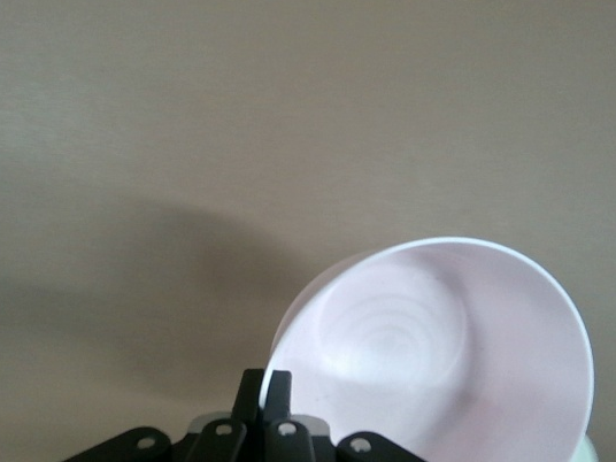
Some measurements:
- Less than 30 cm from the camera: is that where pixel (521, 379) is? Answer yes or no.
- yes
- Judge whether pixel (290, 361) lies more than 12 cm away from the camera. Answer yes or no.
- yes
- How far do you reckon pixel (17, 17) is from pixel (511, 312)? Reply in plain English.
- Roughly 29.0 cm.
